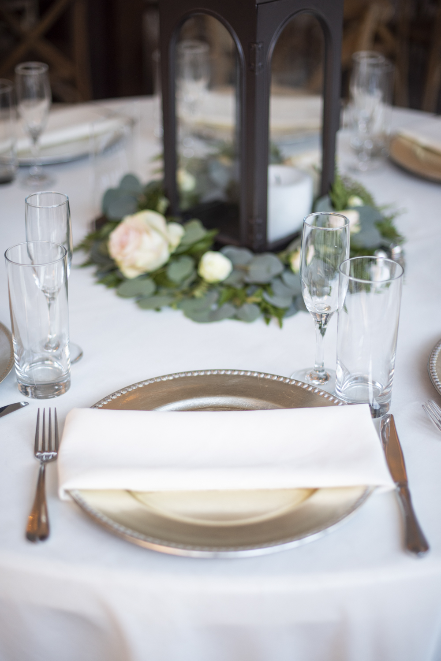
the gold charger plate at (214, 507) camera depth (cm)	104
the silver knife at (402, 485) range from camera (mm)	1085
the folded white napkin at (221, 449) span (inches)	14
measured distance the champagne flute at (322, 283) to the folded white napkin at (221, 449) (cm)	25
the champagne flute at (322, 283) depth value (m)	1.22
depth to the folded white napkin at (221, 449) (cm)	110
